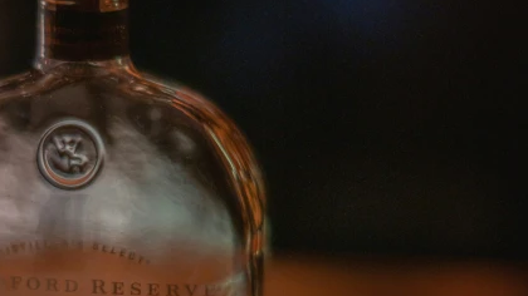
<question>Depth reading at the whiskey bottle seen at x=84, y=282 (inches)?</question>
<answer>22.0</answer>
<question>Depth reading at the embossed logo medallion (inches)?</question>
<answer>22.1</answer>
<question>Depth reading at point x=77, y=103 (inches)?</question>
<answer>22.2</answer>
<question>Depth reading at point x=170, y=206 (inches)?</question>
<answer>21.9</answer>
